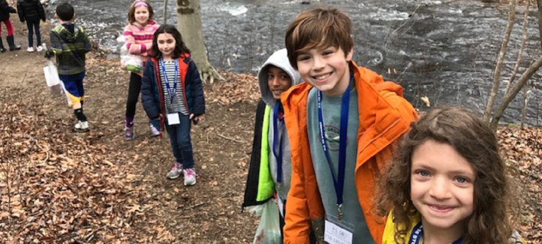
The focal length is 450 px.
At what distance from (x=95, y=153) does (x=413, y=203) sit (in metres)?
5.29

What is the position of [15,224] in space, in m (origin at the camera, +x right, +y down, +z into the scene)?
(-2.43, 0.98, 4.29)

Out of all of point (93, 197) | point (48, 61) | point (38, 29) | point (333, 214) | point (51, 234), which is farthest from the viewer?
point (38, 29)

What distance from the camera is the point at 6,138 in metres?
6.20

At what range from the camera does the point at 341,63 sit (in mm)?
2295

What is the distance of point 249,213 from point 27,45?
34.8ft

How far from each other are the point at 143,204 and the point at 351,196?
10.5 feet

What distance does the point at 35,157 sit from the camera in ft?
18.7

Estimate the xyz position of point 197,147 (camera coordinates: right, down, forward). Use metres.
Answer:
(-1.07, 0.36, 6.52)

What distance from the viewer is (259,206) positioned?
3406 millimetres

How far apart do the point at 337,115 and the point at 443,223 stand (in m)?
0.85

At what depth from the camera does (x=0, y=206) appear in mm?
4535

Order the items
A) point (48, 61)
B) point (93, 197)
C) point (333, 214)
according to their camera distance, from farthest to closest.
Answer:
point (48, 61)
point (93, 197)
point (333, 214)

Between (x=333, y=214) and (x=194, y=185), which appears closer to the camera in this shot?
(x=333, y=214)

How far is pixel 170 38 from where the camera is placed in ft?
15.7

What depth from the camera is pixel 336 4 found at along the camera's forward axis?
17953 millimetres

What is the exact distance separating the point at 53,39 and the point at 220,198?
3.28 meters

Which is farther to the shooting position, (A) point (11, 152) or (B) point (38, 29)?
(B) point (38, 29)

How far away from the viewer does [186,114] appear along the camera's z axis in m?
5.07

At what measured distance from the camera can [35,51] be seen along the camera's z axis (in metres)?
11.9

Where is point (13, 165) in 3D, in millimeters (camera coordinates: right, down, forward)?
(-3074, 521, 5379)

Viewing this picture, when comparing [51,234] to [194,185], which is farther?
[194,185]

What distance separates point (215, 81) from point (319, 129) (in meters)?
6.89
